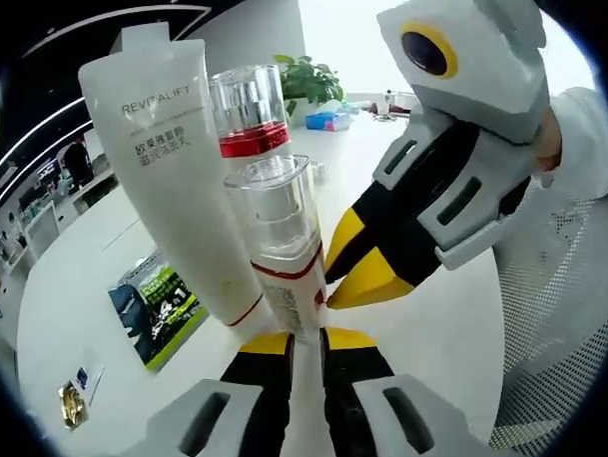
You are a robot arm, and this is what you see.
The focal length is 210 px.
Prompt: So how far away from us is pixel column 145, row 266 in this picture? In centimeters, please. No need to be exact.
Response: 22 cm

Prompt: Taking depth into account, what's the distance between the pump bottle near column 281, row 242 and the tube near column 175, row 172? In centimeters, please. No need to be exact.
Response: 5 cm

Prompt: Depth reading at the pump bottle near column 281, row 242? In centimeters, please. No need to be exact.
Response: 8 cm

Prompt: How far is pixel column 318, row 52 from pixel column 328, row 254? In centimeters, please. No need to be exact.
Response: 263 cm

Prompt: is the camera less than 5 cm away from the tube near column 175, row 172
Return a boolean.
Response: false

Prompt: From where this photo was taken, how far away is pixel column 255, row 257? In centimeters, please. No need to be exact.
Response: 9 cm

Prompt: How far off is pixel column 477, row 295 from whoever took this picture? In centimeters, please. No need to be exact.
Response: 14 cm

